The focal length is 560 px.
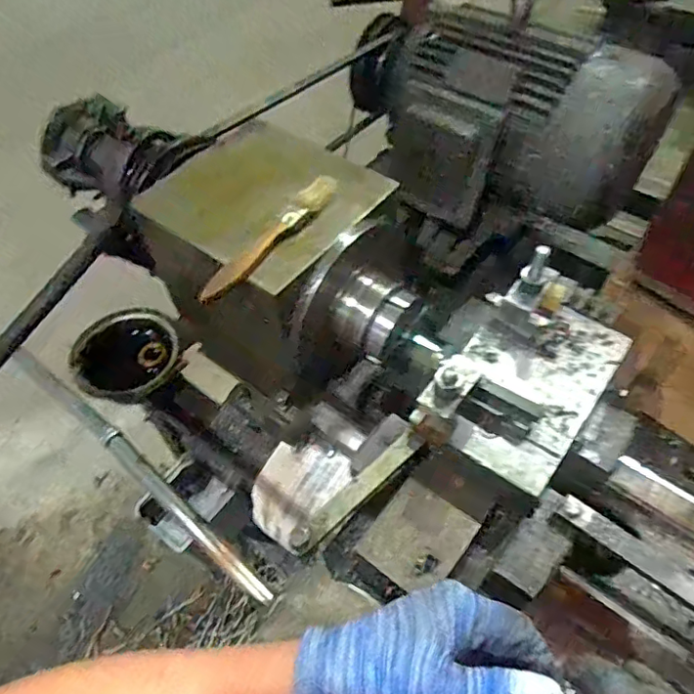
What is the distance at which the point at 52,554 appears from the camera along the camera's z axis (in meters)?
1.35

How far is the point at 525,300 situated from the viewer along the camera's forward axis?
1.577ft

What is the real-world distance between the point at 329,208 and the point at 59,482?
152.2 cm

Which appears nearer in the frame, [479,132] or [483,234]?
[479,132]

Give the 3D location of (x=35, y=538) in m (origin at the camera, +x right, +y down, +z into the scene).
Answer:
(-0.751, 0.461, 1.348)

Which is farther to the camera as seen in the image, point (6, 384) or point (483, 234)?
point (6, 384)

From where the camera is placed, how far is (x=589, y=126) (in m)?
0.60

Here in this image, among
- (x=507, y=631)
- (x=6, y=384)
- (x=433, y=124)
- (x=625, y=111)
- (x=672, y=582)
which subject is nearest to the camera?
(x=507, y=631)

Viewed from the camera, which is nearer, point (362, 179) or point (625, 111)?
point (362, 179)

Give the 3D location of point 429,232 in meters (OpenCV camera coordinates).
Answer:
(0.106, -0.148, 0.719)

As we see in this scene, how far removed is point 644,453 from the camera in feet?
2.15

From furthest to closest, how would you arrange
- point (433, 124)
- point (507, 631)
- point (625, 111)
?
1. point (433, 124)
2. point (625, 111)
3. point (507, 631)

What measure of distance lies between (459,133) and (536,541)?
447 millimetres

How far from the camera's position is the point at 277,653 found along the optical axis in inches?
12.29

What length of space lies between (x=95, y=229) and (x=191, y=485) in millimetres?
322

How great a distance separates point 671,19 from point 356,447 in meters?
1.07

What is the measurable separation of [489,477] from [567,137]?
390 millimetres

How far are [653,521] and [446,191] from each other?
0.42 metres

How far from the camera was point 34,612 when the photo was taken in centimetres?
131.0

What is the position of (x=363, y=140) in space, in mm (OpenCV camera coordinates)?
(22, -288, 779)

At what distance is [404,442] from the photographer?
1.523ft

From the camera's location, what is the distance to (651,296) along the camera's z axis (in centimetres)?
55.6

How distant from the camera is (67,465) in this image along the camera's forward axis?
5.332 feet
